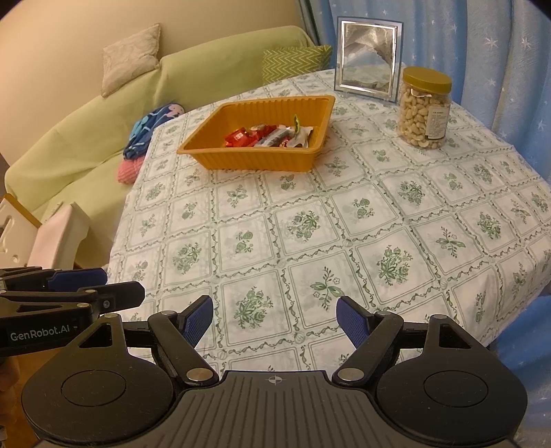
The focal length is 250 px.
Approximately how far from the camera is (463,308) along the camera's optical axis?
227 millimetres

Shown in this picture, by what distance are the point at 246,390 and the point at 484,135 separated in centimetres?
66.0

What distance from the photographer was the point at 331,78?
2.238ft

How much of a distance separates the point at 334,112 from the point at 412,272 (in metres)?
0.421

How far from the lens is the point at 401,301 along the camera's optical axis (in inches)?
10.12

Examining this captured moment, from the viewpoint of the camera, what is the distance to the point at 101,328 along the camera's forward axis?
0.235ft

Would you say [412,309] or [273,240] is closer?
[412,309]

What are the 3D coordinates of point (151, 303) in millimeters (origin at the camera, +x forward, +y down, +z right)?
(322, 91, -172)

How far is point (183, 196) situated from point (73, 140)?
5.500 feet

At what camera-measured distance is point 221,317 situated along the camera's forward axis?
0.291m

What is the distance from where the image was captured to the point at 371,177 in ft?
1.255

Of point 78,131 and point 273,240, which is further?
point 78,131

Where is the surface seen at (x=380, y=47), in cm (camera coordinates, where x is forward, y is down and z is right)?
(45.1, -45.4, 24.9)

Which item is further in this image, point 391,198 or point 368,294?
point 391,198

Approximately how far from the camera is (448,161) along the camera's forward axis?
374 millimetres

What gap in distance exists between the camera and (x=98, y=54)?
1.116m

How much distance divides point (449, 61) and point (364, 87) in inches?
13.46

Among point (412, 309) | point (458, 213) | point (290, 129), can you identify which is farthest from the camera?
point (290, 129)

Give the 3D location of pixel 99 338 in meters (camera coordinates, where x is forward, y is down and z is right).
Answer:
(0.069, 0.035, -0.061)

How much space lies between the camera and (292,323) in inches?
10.74

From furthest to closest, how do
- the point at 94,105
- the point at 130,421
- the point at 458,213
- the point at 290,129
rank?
the point at 94,105 → the point at 290,129 → the point at 458,213 → the point at 130,421

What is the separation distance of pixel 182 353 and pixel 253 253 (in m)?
0.278

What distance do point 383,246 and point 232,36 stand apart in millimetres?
1585
